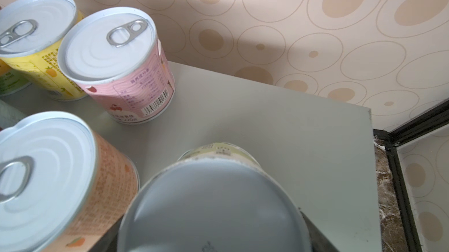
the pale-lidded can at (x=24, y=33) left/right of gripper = left
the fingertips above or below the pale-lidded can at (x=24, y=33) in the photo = below
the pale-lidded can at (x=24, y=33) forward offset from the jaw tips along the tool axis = 11 centimeters
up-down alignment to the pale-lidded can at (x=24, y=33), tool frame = up 7 centimeters
